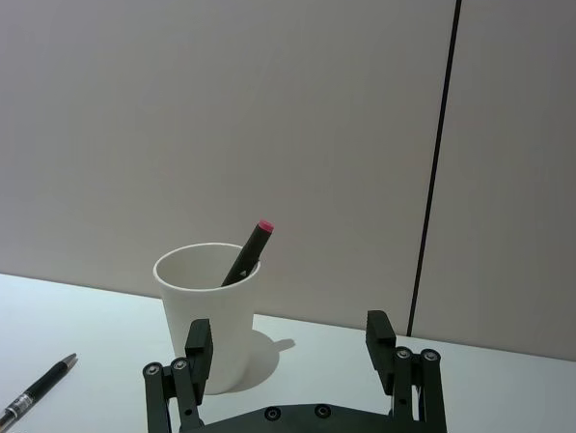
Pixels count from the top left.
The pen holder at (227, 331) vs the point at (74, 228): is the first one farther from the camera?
no

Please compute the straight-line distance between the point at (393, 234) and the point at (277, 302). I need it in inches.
6.0 in

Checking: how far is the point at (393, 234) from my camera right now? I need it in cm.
37.9 cm

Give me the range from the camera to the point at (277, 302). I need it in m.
0.435 m

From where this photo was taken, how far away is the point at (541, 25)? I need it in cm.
29.7 cm

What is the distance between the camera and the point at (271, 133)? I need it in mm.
374 mm

